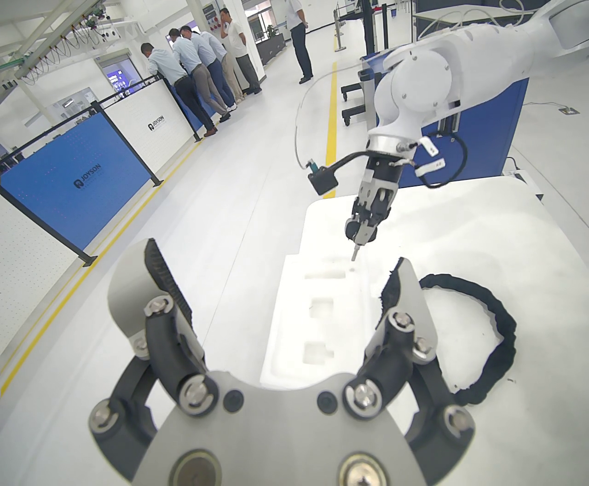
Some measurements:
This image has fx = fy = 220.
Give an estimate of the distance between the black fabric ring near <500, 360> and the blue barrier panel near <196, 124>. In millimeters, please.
4762 mm.

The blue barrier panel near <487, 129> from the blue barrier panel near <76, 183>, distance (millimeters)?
3459 mm.

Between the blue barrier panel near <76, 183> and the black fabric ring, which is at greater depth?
The blue barrier panel.

